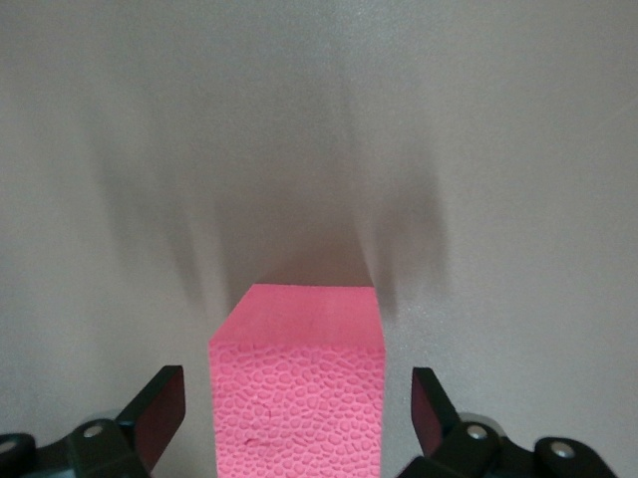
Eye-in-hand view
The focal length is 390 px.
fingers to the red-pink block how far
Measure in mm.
About 45 mm.
